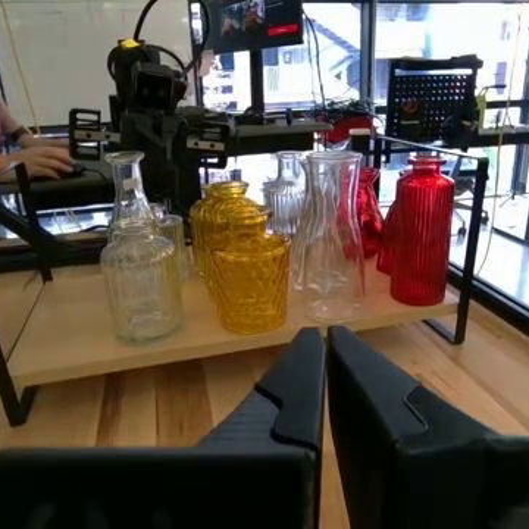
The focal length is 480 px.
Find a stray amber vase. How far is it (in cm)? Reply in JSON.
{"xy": [250, 263], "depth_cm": 39.3}
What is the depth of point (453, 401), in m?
0.388
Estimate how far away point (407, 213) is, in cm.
43.2
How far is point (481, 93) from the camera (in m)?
2.565
